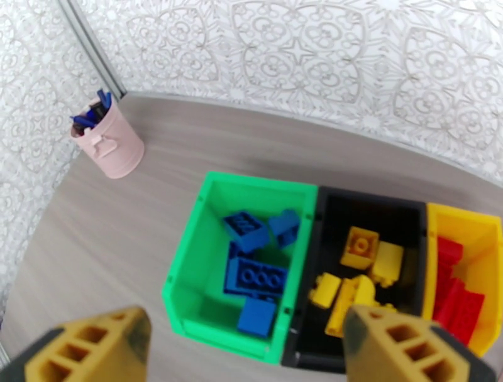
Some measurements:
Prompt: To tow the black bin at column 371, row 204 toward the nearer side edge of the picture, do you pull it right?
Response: yes

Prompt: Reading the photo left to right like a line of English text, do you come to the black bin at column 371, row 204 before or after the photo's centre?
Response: after

